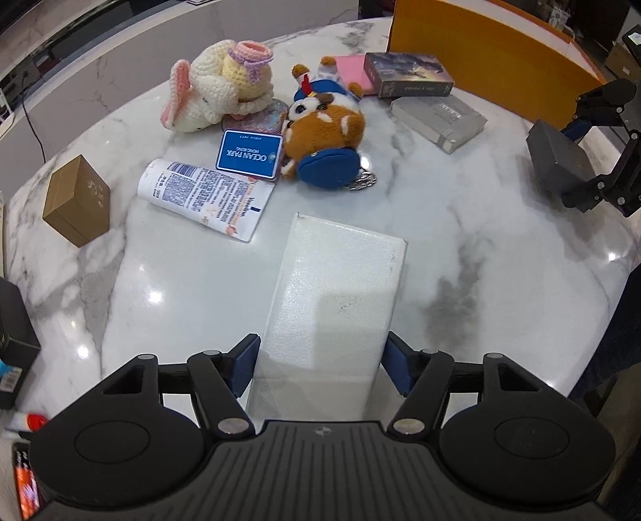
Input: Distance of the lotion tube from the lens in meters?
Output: 0.217
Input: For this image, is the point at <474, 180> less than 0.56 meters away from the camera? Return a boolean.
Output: true
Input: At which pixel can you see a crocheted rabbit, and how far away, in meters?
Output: <217, 94>, 0.192 meters
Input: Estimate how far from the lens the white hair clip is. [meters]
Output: not in frame
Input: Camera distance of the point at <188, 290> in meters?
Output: 0.200
